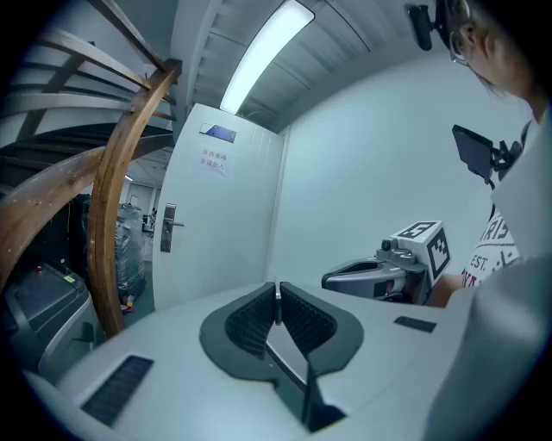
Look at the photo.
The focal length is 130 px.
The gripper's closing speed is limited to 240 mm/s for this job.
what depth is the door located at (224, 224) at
98.9 centimeters
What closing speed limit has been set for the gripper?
240 mm/s
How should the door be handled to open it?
Grip the metal handle, work the latch and then move the door gently.
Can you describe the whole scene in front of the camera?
A wide fisheye view shows a dark gripper in the foreground, with a pale door and plain walls beyond it under a bright ceiling light. A curved wooden frame stands on the left. On the right, a person wearing glasses is partly visible beside another device that carries a cube with black-and-white markers.
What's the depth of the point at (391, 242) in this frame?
16.7 centimeters
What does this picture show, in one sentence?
It shows an indoor room seen past a dark two-fingered gripper, with a pale door, a wooden frame on the left and a person on the right.
